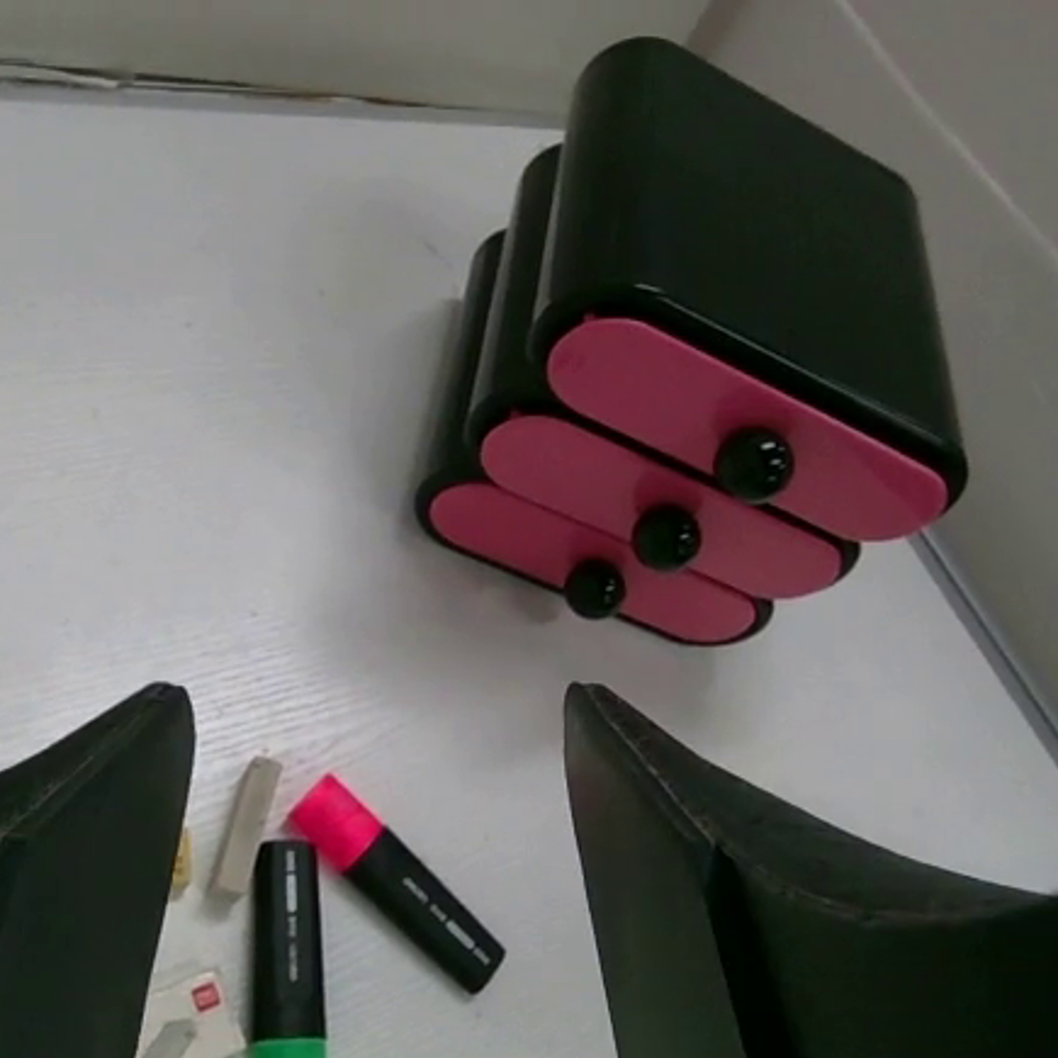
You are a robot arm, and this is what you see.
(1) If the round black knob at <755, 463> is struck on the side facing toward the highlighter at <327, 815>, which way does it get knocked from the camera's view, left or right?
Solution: right
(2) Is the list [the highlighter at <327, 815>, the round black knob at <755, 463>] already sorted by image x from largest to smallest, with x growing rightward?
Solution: no
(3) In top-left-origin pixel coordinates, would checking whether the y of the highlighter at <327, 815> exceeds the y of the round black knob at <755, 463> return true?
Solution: yes
